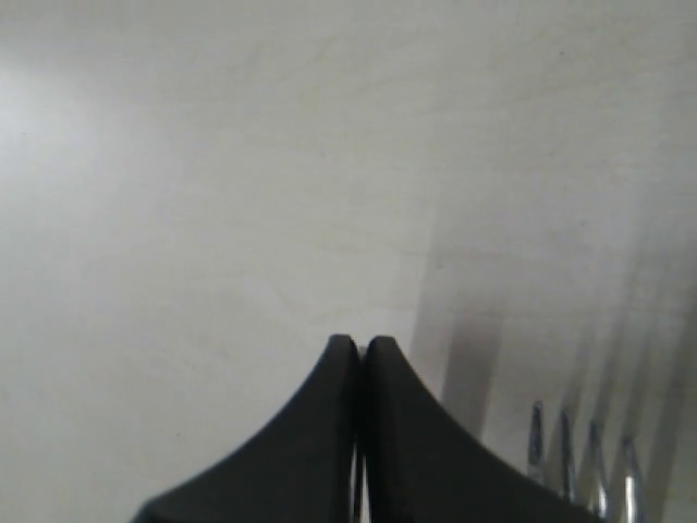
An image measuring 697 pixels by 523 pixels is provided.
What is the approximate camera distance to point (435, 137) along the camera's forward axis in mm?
144

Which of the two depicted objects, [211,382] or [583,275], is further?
[211,382]

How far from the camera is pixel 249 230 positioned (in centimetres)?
18.6

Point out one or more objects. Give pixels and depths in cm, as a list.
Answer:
- fork tines (567, 455): 12.0 cm

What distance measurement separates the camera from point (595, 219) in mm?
119

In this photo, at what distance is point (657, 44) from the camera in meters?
0.11

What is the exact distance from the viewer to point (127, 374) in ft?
0.74

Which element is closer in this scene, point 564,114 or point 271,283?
point 564,114

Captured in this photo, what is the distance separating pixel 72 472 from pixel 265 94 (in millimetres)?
198

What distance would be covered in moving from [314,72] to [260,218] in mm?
51

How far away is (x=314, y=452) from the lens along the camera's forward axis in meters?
0.07

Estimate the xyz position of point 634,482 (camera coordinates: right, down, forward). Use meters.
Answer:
(0.059, 0.050, 0.112)

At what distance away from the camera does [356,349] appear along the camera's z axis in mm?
109

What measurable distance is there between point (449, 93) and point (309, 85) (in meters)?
0.05

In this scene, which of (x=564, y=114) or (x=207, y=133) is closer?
(x=564, y=114)

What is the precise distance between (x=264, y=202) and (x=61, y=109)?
0.16 m

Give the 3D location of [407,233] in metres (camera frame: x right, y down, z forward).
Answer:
(0.017, -0.002, 0.148)

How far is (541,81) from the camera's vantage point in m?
0.13
